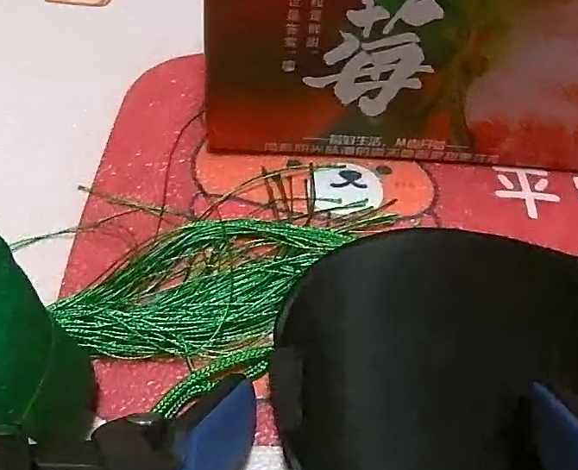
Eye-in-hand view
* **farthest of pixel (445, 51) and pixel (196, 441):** Pixel (445, 51)
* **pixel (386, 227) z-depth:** 8 inches
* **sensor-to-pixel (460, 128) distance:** 9 inches
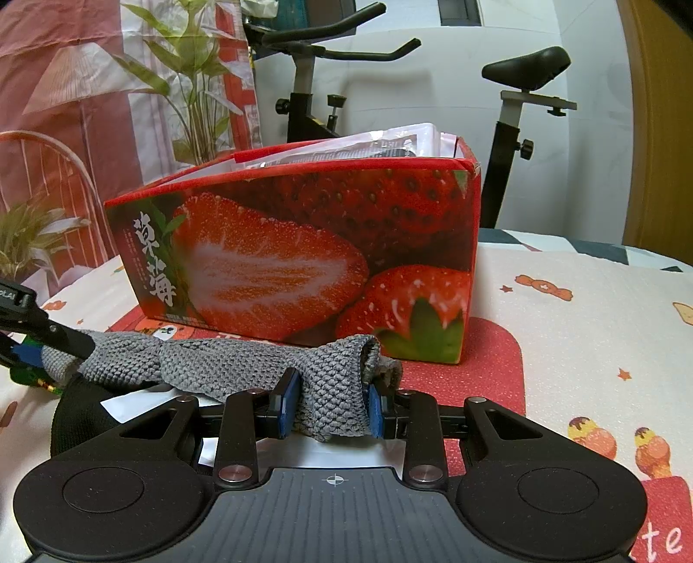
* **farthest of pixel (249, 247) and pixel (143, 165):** Pixel (143, 165)
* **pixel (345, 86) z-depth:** 38 inches
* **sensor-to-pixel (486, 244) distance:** 14 inches
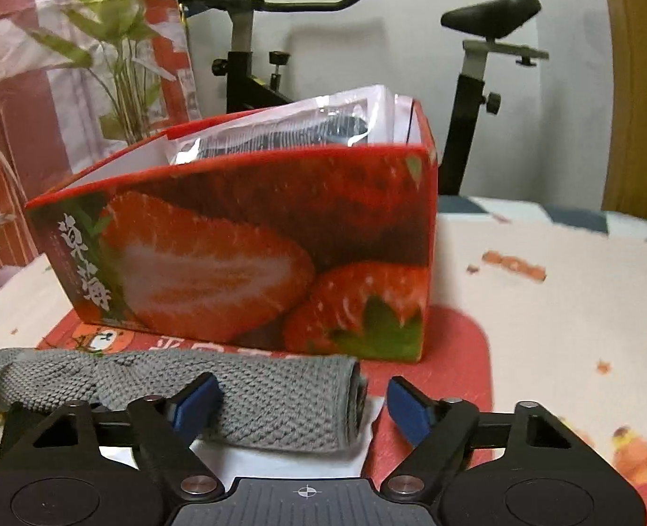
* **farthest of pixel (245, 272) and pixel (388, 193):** Pixel (245, 272)
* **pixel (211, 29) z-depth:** 38 inches
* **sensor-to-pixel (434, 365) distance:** 8 inches
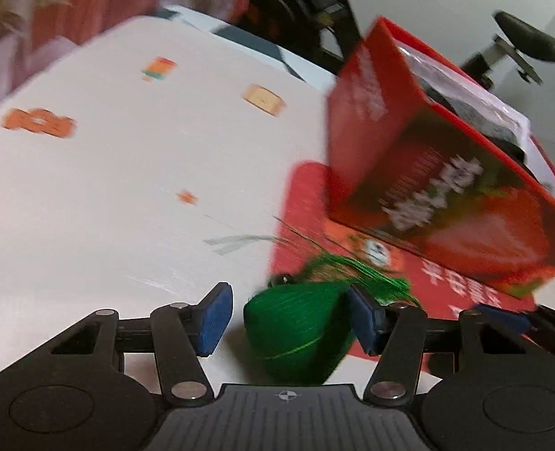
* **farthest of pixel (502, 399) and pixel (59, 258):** Pixel (59, 258)
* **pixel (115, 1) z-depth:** 11 inches
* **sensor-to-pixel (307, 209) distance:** 11 inches
